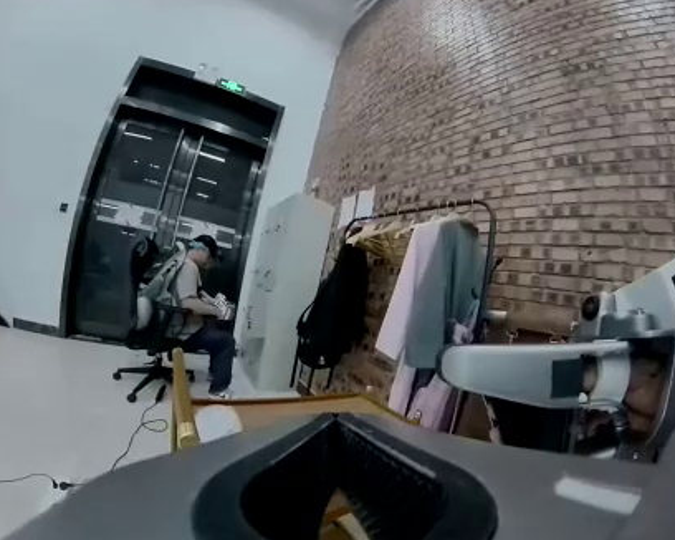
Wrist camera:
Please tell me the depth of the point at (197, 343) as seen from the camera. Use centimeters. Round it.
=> About 163 cm.
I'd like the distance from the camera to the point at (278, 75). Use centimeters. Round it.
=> About 291 cm.
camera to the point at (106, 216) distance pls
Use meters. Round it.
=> About 2.09 m.
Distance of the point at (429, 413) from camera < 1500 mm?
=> Yep.
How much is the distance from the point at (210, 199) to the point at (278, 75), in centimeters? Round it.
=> About 194 cm.
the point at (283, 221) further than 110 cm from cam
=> Yep.
